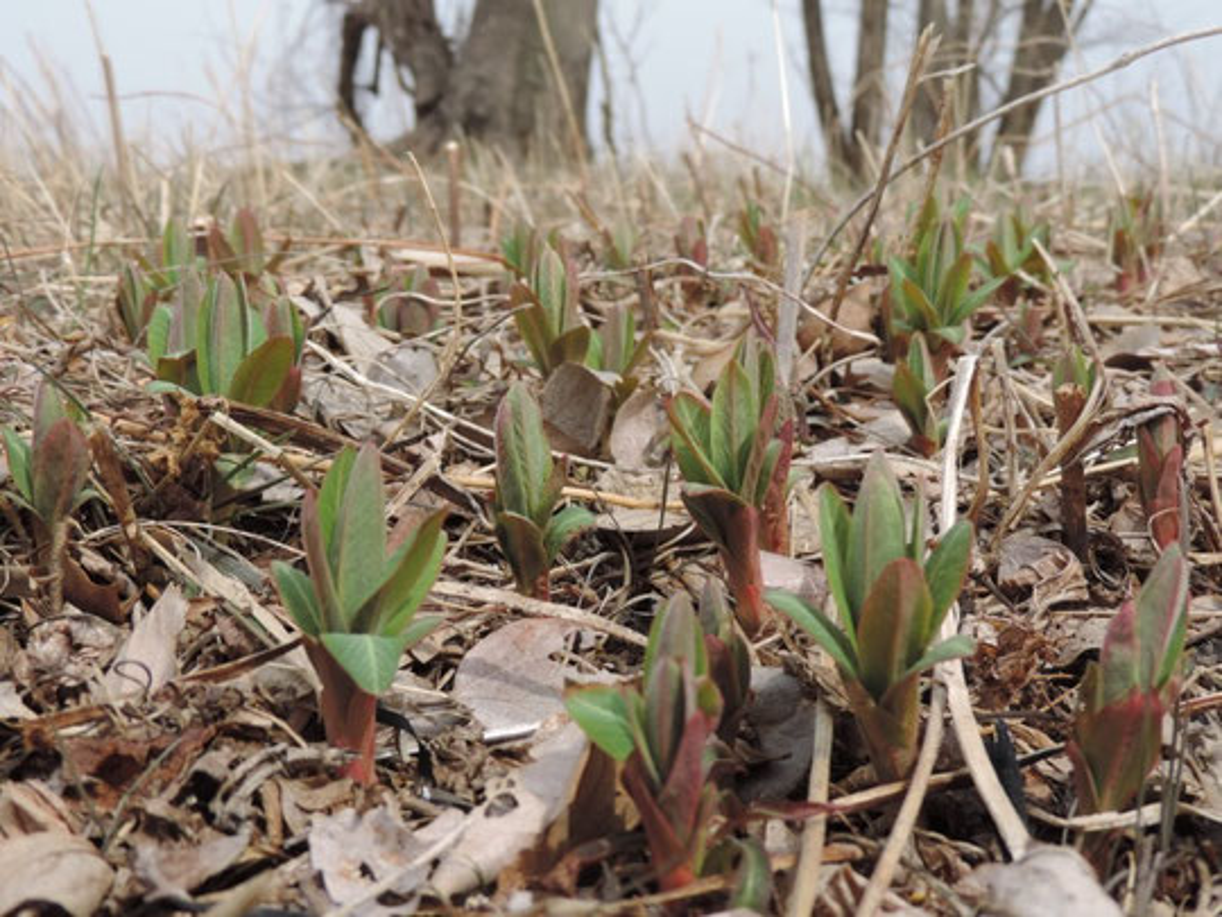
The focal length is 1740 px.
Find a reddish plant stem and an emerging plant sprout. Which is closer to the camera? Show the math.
Reddish plant stem: at (1071, 474), depth ≈ 65.2 cm
Emerging plant sprout: at (358, 598), depth ≈ 50.1 cm
Compare the depths: 50.1 < 65.2
Closer: emerging plant sprout
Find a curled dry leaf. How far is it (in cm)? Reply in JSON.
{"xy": [514, 813], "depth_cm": 49.4}
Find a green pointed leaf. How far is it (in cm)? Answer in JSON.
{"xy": [360, 535], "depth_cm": 49.9}
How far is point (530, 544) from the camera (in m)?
0.59
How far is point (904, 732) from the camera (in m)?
0.50
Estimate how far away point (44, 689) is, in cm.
54.1
